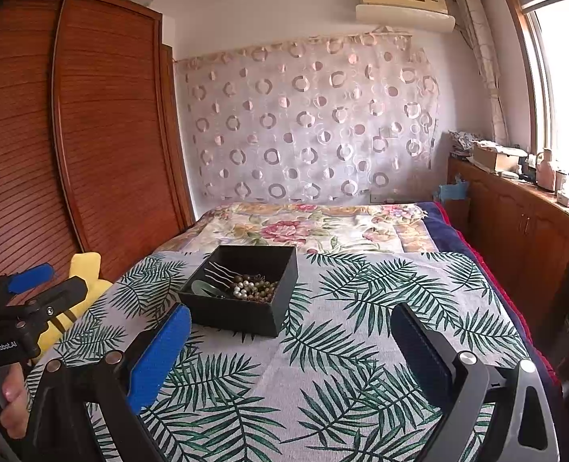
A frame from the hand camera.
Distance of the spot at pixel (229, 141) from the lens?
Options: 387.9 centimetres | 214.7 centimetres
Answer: 214.7 centimetres
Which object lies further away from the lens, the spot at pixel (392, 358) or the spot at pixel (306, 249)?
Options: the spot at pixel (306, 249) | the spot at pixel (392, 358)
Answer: the spot at pixel (306, 249)
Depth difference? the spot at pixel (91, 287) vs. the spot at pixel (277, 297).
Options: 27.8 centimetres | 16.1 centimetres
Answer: 27.8 centimetres
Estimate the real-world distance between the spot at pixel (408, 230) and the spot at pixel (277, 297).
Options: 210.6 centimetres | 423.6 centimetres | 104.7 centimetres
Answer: 104.7 centimetres
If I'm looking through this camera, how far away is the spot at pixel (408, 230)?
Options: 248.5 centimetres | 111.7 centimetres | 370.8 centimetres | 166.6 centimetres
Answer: 111.7 centimetres
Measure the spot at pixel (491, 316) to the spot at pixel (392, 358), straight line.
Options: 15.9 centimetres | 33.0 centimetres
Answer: 15.9 centimetres
